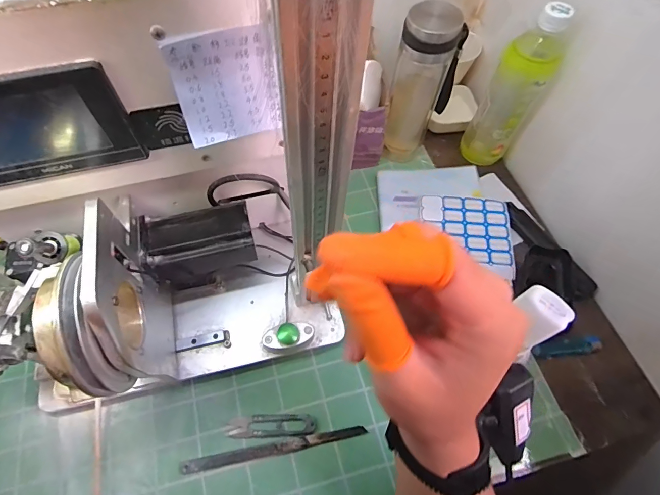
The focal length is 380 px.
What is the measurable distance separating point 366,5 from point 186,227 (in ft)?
0.96

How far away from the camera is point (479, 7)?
57.9 centimetres

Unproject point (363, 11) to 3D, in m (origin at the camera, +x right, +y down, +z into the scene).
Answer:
(0.013, -0.095, 0.154)

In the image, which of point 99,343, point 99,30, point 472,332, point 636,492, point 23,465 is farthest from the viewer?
point 636,492

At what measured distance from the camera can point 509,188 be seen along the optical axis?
0.59 m

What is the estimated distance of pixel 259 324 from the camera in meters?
0.44

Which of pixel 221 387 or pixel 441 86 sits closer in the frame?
pixel 221 387

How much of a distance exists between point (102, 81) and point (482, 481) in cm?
35.5

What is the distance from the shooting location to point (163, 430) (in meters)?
0.40

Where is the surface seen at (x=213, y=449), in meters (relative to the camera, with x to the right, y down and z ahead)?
(-0.127, 0.218, 0.398)

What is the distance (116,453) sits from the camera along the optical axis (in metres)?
0.39

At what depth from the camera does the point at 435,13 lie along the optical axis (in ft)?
1.40

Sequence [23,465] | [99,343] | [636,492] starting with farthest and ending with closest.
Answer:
[636,492]
[23,465]
[99,343]

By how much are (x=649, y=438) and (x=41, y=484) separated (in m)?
0.67

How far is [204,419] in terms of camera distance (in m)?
0.41

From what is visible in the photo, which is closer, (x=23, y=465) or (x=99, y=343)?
(x=99, y=343)

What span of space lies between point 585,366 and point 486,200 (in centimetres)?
23.3

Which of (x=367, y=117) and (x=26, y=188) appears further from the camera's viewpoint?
(x=367, y=117)

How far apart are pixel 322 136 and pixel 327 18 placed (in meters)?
0.07

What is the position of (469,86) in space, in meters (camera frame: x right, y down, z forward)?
(0.227, -0.265, 0.637)

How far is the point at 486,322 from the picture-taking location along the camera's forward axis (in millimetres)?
159

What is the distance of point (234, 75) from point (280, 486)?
39.1cm

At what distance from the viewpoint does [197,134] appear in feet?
0.89
